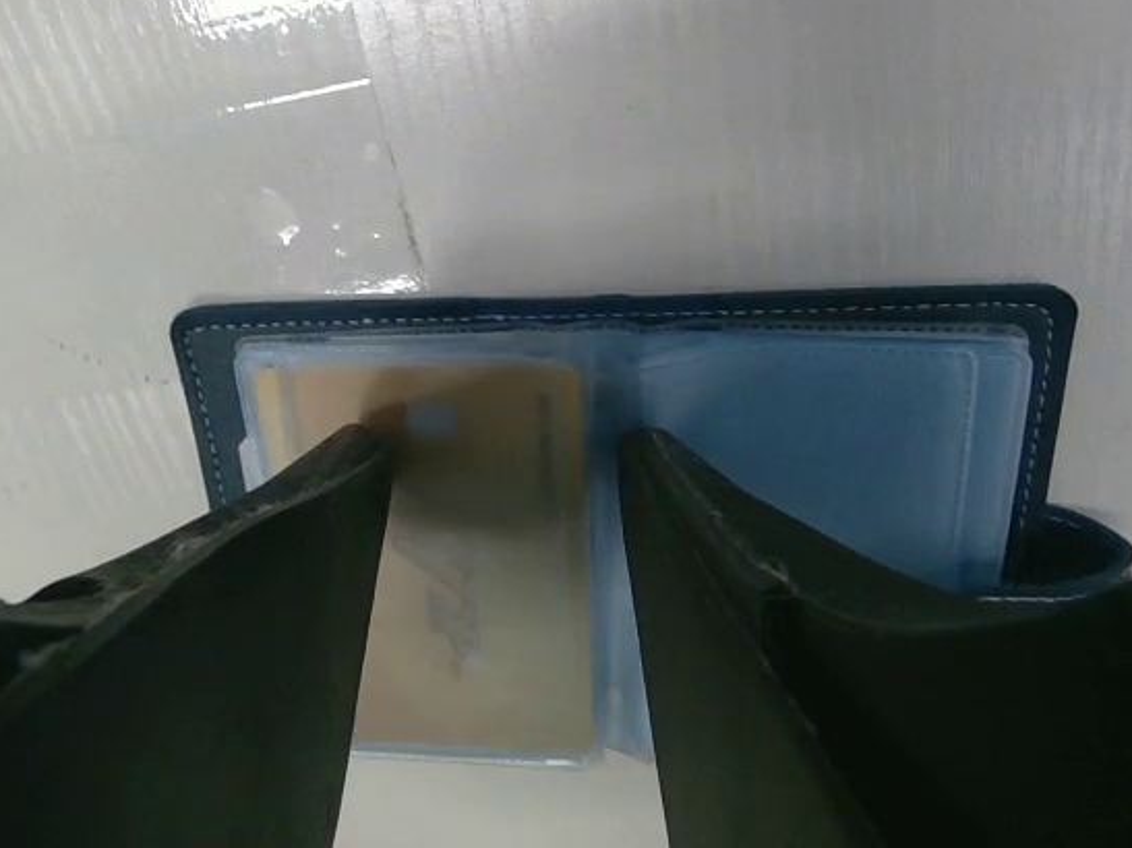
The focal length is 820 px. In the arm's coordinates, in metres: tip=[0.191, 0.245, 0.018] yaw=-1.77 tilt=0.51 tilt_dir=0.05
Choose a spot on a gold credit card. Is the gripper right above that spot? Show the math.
Gold credit card: pixel (483, 559)
Where the gripper would land: (504, 447)
Error right in the picture ~ -0.003 m
Error up in the picture ~ -0.023 m
Picture right, in the arm's axes = (cos(yaw), sin(yaw)) = (cos(-1.77), sin(-1.77)) = (-0.198, -0.980)
Picture up, in the arm's axes = (-sin(yaw), cos(yaw)) = (0.980, -0.198)
Move = error right * picture right + error up * picture up = -0.003 * (-0.198, -0.980) + (-0.023) * (0.980, -0.198) = (-0.022, 0.007) m
Target = tip + move = (0.191, 0.245) + (-0.022, 0.007) = (0.169, 0.252) m
Length of the move = sqrt((-0.022)**2 + 0.007**2) = 0.023 m
Lined up (within 0.02 m)? 0.023 >= 0.02, so no
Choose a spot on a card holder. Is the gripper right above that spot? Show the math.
Card holder: pixel (835, 443)
Where the gripper would land: (504, 447)
Error right in the picture ~ 0.058 m
Error up in the picture ~ 0.006 m
Picture right, in the arm's axes = (cos(yaw), sin(yaw)) = (cos(-1.77), sin(-1.77)) = (-0.198, -0.980)
Picture up, in the arm's axes = (-sin(yaw), cos(yaw)) = (0.980, -0.198)
Move = error right * picture right + error up * picture up = 0.058 * (-0.198, -0.980) + 0.006 * (0.980, -0.198) = (-0.006, -0.058) m
Target = tip + move = (0.191, 0.245) + (-0.006, -0.058) = (0.185, 0.187) m
Length of the move = sqrt((-0.006)**2 + (-0.058)**2) = 0.058 m
Lined up (within 0.02 m)? 0.058 >= 0.02, so no
